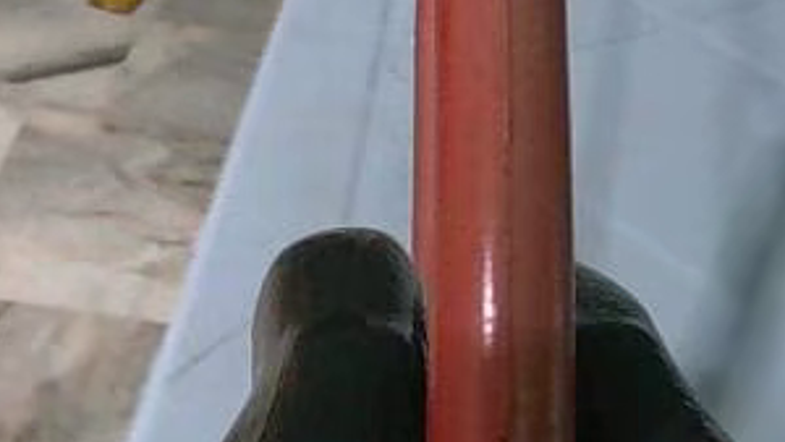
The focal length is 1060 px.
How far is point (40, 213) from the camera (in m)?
1.252
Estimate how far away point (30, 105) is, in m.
1.410
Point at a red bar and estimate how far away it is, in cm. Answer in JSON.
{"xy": [495, 116], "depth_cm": 7.0}
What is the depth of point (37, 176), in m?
1.305
